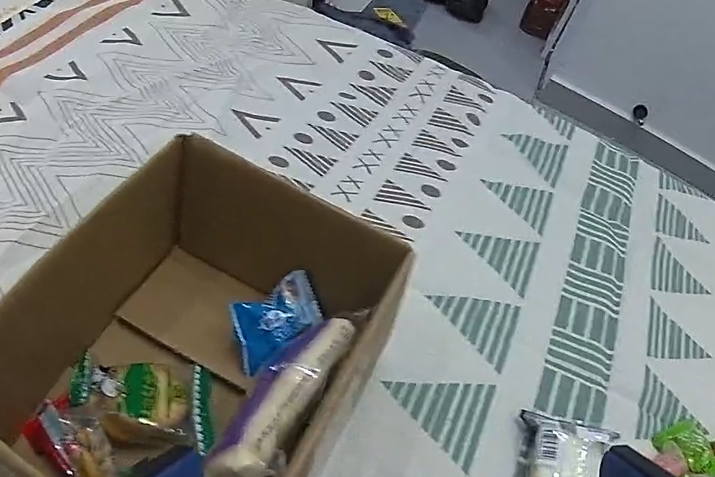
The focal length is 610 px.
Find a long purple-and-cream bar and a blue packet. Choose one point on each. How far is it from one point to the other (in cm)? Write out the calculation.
Long purple-and-cream bar: pixel (283, 395), depth ≈ 27.1 cm
Blue packet: pixel (273, 321), depth ≈ 33.3 cm
Difference across the image ≈ 3.6 cm
Depth difference = 33.3 − 27.1 = 6.2 cm
Distance = √(difference across the image² + depth difference²) = √(3.6² + 6.2²) = 7.2 cm
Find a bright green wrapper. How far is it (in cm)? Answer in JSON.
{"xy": [690, 448], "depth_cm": 39.4}
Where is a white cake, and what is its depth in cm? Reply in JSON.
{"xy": [560, 464], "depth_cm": 35.4}
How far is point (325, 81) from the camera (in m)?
0.58
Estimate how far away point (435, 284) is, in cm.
44.1
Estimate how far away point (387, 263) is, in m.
0.33
